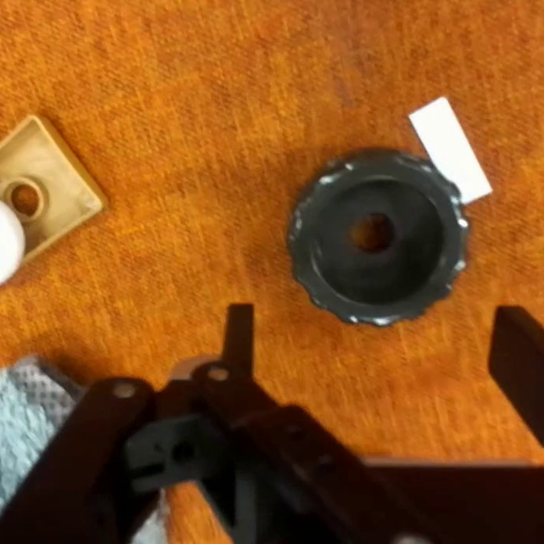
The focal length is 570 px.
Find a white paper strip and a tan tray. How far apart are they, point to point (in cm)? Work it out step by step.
White paper strip: at (449, 149), depth ≈ 20.8 cm
Tan tray: at (57, 165), depth ≈ 22.2 cm
Gap in the image plane ≈ 14.8 cm
Depth gap = 22.2 − 20.8 = 1.4 cm
Straight-line distance = √(gap in the image plane² + depth gap²) = √(14.8² + 1.4²) = 14.9 cm
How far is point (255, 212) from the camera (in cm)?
22.1
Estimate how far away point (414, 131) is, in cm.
20.9
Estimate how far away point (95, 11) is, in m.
0.210
